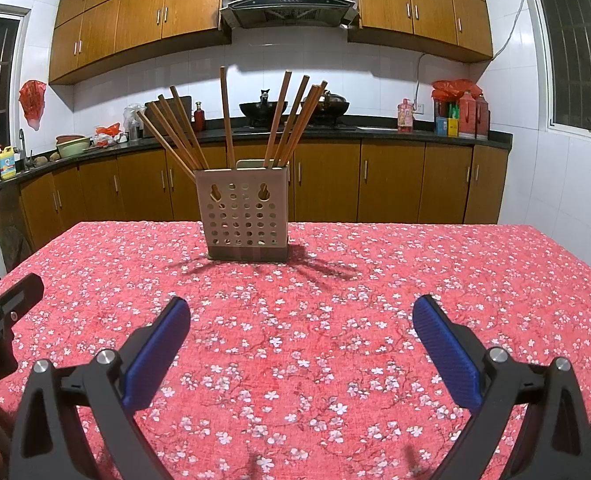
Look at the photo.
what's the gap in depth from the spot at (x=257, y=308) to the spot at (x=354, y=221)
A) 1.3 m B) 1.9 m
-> A
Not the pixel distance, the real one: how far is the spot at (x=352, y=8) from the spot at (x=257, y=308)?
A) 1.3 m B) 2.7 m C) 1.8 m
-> C
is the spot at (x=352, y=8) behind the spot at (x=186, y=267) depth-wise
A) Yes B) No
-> A
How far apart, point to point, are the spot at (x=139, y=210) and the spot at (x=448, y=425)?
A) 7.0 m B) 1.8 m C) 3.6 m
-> B
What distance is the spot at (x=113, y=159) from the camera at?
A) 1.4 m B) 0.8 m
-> A
